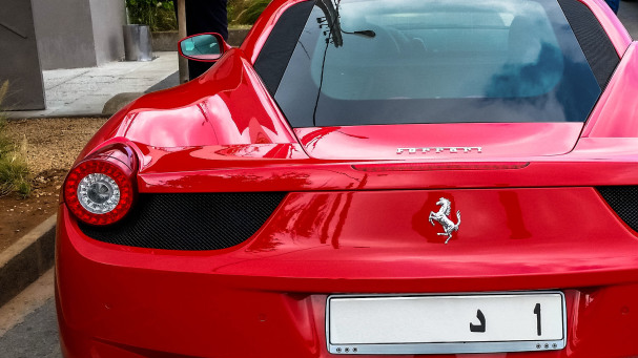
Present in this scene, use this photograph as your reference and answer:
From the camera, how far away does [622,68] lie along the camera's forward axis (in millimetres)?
3178

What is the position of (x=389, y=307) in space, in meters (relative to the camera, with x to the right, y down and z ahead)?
(0.16, 0.30, 2.55)

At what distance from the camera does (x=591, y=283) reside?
2.50 m

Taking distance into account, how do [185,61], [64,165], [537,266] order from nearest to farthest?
1. [537,266]
2. [64,165]
3. [185,61]

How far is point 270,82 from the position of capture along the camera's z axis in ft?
10.7

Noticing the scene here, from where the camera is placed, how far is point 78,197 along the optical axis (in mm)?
2833

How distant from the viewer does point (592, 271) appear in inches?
98.1

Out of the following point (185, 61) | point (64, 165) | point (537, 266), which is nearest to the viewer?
point (537, 266)

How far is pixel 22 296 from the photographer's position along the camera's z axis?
490 cm

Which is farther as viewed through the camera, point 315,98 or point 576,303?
point 315,98

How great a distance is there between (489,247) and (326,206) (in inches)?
15.5

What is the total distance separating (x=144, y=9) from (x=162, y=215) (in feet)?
36.4

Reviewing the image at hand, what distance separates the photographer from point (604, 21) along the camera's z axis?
11.5ft

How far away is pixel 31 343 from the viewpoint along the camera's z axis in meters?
4.34

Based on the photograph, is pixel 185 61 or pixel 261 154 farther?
pixel 185 61

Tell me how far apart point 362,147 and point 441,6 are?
3.34 ft

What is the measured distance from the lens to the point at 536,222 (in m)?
2.53

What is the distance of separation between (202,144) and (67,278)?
0.47 meters

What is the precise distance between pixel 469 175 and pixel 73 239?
3.32 feet

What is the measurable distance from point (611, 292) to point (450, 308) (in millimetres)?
377

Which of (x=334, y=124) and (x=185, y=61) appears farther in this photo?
(x=185, y=61)

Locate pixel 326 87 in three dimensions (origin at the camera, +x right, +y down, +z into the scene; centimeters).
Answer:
(2, -26, 317)

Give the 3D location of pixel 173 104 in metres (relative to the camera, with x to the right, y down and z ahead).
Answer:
(-0.41, -0.21, 3.21)
